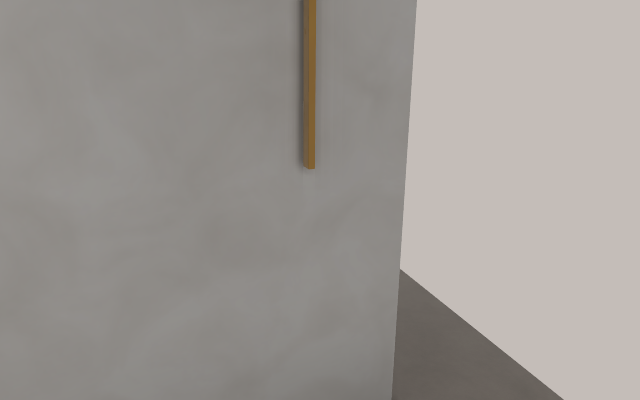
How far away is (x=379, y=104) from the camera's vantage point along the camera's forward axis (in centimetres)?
200.4

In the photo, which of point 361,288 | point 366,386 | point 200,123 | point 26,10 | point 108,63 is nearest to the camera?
point 26,10

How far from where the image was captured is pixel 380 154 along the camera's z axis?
2.071 m

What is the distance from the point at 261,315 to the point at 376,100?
0.914m

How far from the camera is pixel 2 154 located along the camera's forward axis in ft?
5.170

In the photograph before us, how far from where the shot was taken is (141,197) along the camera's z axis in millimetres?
1769

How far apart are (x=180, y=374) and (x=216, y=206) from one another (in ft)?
2.165

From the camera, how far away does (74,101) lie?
160.7cm

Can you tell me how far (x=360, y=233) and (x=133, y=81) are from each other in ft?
3.288

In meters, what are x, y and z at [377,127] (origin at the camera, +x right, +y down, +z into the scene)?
(0.213, -0.269, 2.030)

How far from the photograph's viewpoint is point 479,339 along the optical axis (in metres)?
2.985

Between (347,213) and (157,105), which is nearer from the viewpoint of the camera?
(157,105)

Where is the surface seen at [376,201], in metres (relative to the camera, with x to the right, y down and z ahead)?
(0.220, 0.006, 2.129)

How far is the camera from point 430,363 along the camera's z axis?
2.775 meters

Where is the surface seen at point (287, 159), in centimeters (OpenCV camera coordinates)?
(-11.5, -14.3, 192.8)

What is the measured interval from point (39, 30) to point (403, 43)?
1.172 m

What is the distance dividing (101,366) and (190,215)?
0.614m

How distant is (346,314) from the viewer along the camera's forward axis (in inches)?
88.19

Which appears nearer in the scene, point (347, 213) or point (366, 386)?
point (347, 213)

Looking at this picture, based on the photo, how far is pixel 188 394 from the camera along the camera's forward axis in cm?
206.3

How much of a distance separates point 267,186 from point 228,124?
0.264 meters

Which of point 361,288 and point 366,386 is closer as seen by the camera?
point 361,288

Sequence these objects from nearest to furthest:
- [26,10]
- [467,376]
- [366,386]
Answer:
[26,10]
[366,386]
[467,376]
